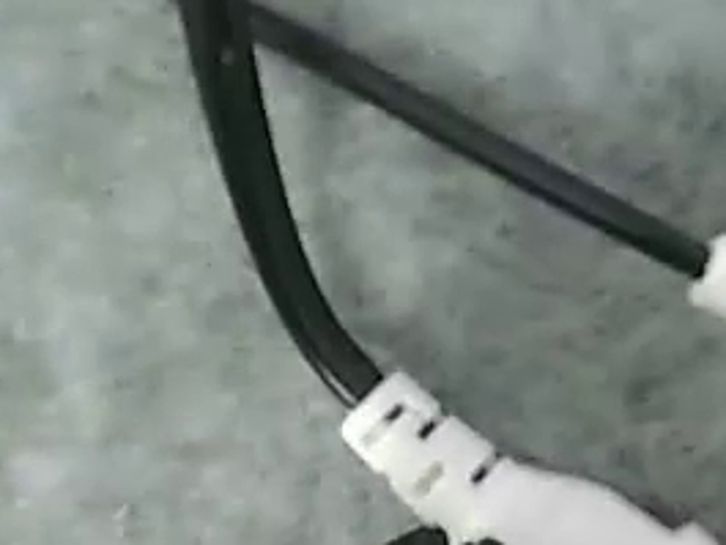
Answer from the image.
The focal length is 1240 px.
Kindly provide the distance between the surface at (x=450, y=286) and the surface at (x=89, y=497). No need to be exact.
5 cm
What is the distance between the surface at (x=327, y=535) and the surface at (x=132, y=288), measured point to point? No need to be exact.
3 cm
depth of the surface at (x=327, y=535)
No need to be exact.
14 cm
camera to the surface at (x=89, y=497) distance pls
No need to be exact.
14 cm
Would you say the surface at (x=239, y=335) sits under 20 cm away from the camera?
yes
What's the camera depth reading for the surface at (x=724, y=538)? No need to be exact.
13 cm
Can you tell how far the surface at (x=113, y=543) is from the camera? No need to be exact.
14 cm
